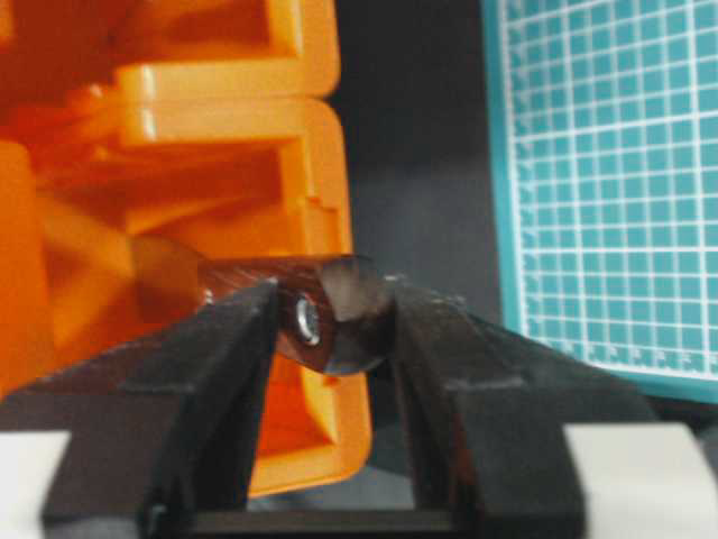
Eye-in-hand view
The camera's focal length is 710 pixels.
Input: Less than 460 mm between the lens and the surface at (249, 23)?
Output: yes
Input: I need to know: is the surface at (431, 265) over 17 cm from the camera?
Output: yes
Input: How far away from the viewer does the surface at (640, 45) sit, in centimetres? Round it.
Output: The depth is 29 cm.
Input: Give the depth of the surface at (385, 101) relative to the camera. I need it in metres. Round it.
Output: That's 0.39 m.
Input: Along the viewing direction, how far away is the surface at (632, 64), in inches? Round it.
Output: Approximately 11 in.
